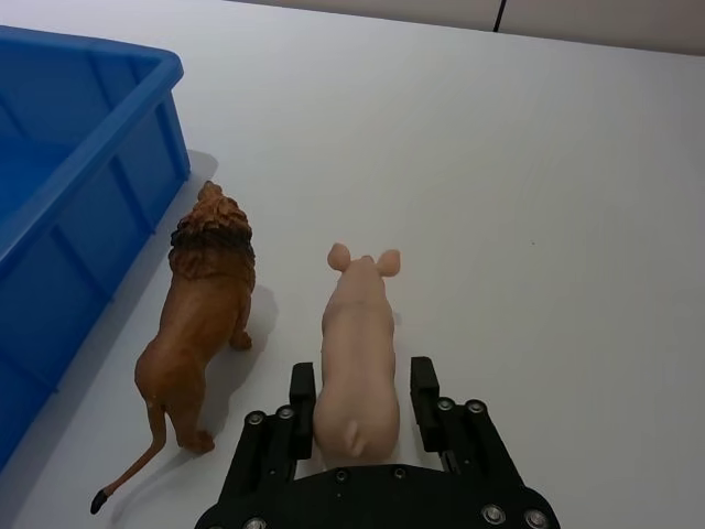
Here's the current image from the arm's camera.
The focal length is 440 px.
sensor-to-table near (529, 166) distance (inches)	11.9
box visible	Yes
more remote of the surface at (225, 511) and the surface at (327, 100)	surface at (327, 100)
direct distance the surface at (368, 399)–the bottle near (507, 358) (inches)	Not in the image
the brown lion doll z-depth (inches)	6.3
